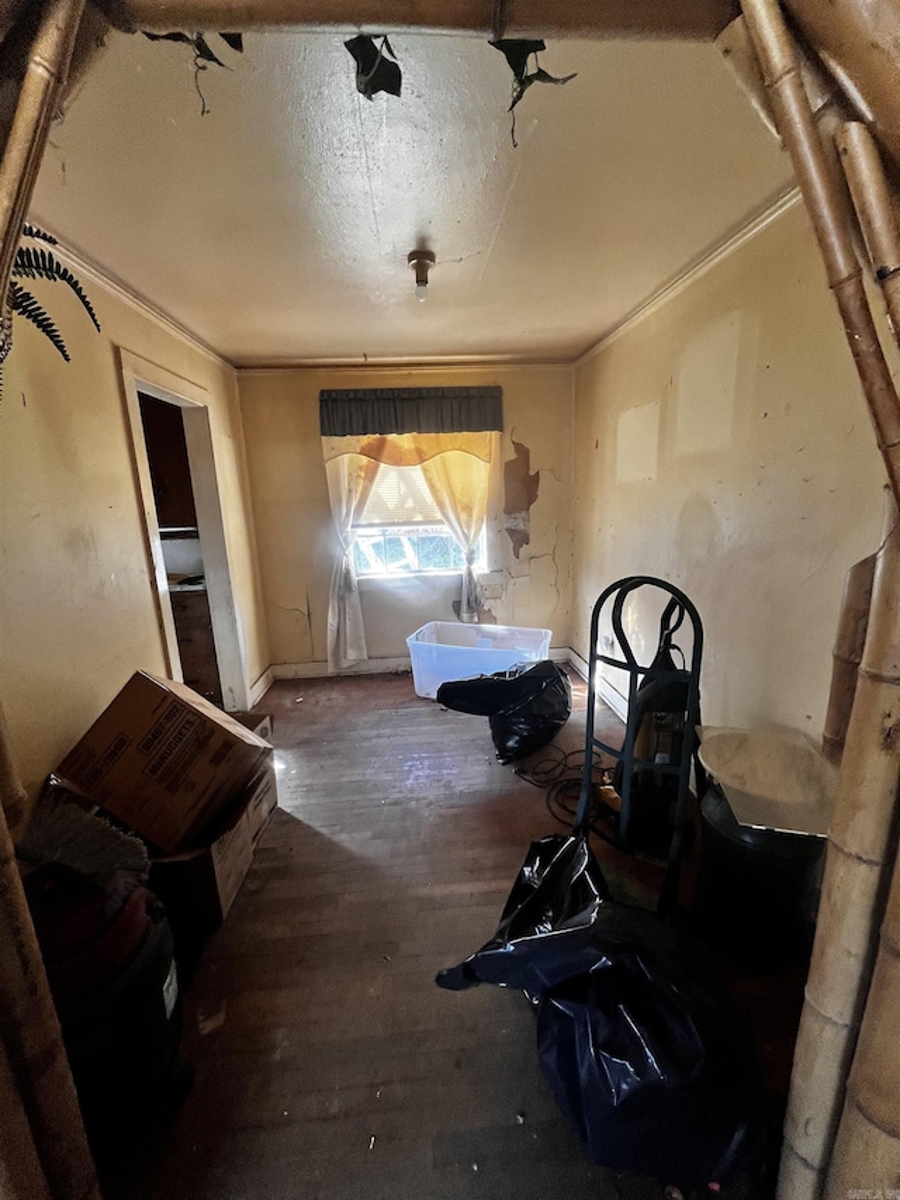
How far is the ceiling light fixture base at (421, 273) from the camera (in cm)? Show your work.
Opposite edges: (422, 249), (420, 300)
Physical size ≈ 20.6 cm
Apparent size = √((422 − 420)² + (300 − 249)²) = 51 px
Focal length ≈ 470 px
Distance = focal length × physical size ÷ apparent size = 470 × 20.6 ÷ 51 = 189.8 cm
